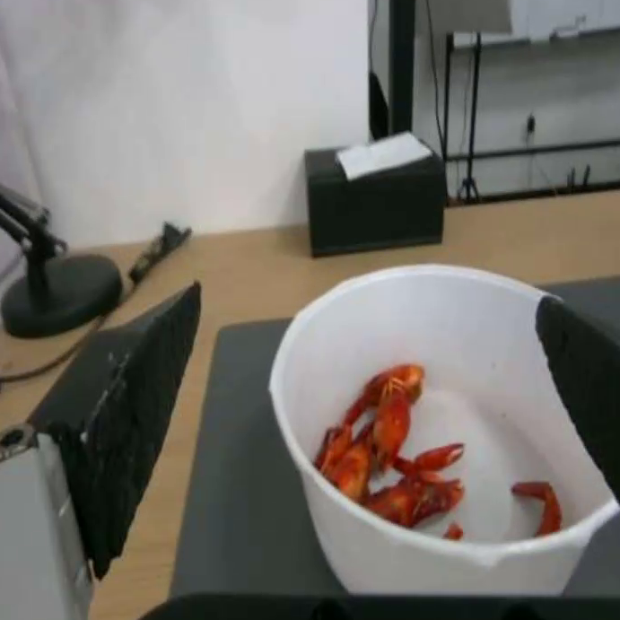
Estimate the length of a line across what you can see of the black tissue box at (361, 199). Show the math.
Actual size ≈ 19.6 cm
Opposite edges: (308, 203), (446, 194)
Size in pixels = √((446 − 308)² + (203 − 194)²) = 138 px
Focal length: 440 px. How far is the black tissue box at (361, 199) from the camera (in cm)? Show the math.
Distance from the camera = focal length × actual size ÷ size in pixels = 440 × 19.6 ÷ 138 = 62.5 cm
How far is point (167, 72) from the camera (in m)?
0.646
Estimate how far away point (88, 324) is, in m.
0.545
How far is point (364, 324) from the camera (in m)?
0.372
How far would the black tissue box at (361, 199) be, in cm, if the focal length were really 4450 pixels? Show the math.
Distance from the camera = focal length × actual size ÷ size in pixels = 4450 × 19.6 ÷ 138 = 632.0 cm
